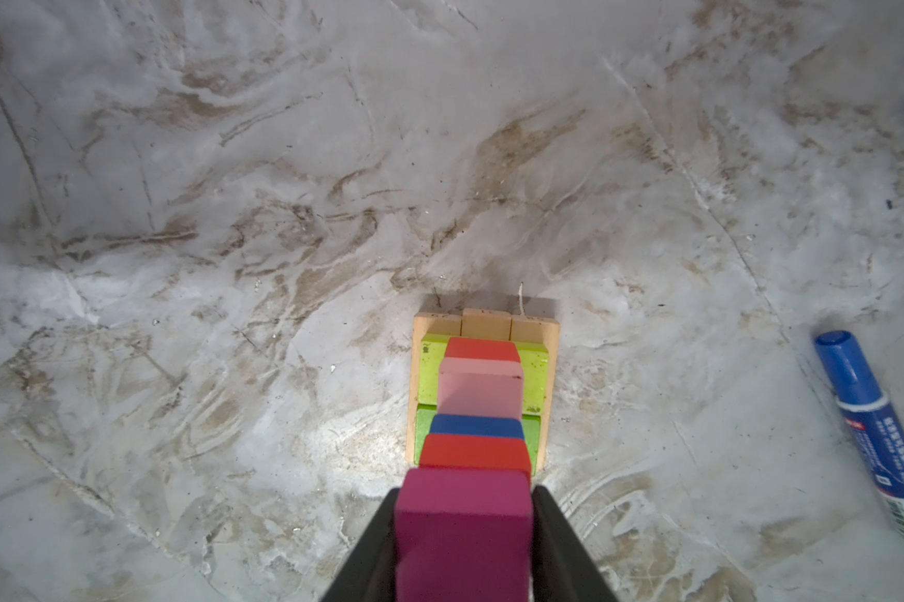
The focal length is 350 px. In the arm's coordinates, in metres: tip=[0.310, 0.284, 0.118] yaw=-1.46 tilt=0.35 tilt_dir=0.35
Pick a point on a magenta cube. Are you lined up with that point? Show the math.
Magenta cube: pixel (463, 537)
Where the gripper would land: (464, 507)
Gap right in the picture ≈ 0.001 m
Gap up in the picture ≈ 0.006 m (measured parallel to the ground, though from here the point appears below the landing spot)
Picture right, in the arm's axes = (cos(yaw), sin(yaw)) = (cos(-1.46), sin(-1.46)) = (0.111, -0.994)
Picture up, in the arm's axes = (-sin(yaw), cos(yaw)) = (0.994, 0.111)
Move = gap right * picture right + gap up * picture up = 0.001 * (0.111, -0.994) + 0.006 * (0.994, 0.111) = (0.006, 0.000) m
New position = tip + move = (0.310, 0.284) + (0.006, 0.000) = (0.316, 0.284) m
Length of the move = sqrt(0.006^2 + 0.000^2) = 0.006 m
Lined up (within 0.02 m)? 0.006 < 0.02, so yes
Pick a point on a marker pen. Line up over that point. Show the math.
Marker pen: pixel (882, 446)
Where the gripper would land: (464, 507)
Gap right in the picture ≈ 0.202 m
Gap up in the picture ≈ -0.023 m (measured parallel to the ground, though from here the point appears above the landing spot)
Picture right, in the arm's axes = (cos(yaw), sin(yaw)) = (cos(-1.46), sin(-1.46)) = (0.111, -0.994)
Picture up, in the arm's axes = (-sin(yaw), cos(yaw)) = (0.994, 0.111)
Move = gap right * picture right + gap up * picture up = 0.202 * (0.111, -0.994) + (-0.023) * (0.994, 0.111) = (0.000, -0.203) m
New position = tip + move = (0.310, 0.284) + (0.000, -0.203) = (0.310, 0.081) m
Length of the move = sqrt(0.000^2 + (-0.203)^2) = 0.203 m
Lined up before the move (within 0.02 m)? 0.203 >= 0.02, so no
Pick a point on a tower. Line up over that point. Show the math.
Tower: pixel (479, 392)
Where the gripper would land: (464, 507)
Gap right in the picture ≈ 0.002 m
Gap up in the picture ≈ 0.021 m
Picture right, in the arm's axes = (cos(yaw), sin(yaw)) = (cos(-1.46), sin(-1.46)) = (0.111, -0.994)
Picture up, in the arm's axes = (-sin(yaw), cos(yaw)) = (0.994, 0.111)
Move = gap right * picture right + gap up * picture up = 0.002 * (0.111, -0.994) + 0.021 * (0.994, 0.111) = (0.021, 0.000) m
New position = tip + move = (0.310, 0.284) + (0.021, 0.000) = (0.331, 0.284) m
Length of the move = sqrt(0.021^2 + 0.000^2) = 0.021 m
Lined up before the move (within 0.02 m)? 0.021 >= 0.02, so no
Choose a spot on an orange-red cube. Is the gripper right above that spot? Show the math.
Orange-red cube: pixel (473, 451)
Where the gripper would land: (464, 507)
Gap right in the picture ≈ 0.001 m
Gap up in the picture ≈ 0.012 m
Picture right, in the arm's axes = (cos(yaw), sin(yaw)) = (cos(-1.46), sin(-1.46)) = (0.111, -0.994)
Picture up, in the arm's axes = (-sin(yaw), cos(yaw)) = (0.994, 0.111)
Move = gap right * picture right + gap up * picture up = 0.001 * (0.111, -0.994) + 0.012 * (0.994, 0.111) = (0.012, 0.000) m
New position = tip + move = (0.310, 0.284) + (0.012, 0.000) = (0.322, 0.284) m
Length of the move = sqrt(0.012^2 + 0.000^2) = 0.012 m
Lined up (within 0.02 m)? 0.012 < 0.02, so yes
